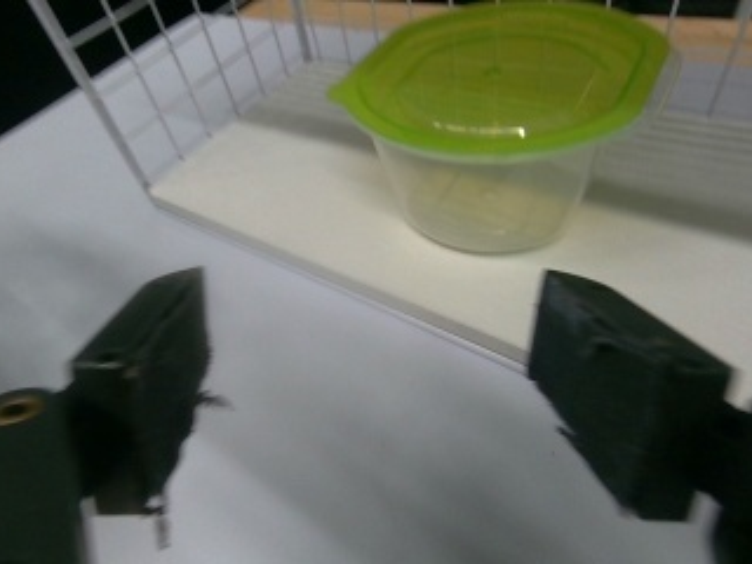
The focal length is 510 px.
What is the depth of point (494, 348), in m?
0.185
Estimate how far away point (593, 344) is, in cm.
7.4
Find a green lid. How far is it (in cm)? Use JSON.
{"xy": [501, 81], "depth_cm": 18.6}
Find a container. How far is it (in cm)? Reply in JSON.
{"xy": [560, 88], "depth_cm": 17.5}
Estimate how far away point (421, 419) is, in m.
0.180
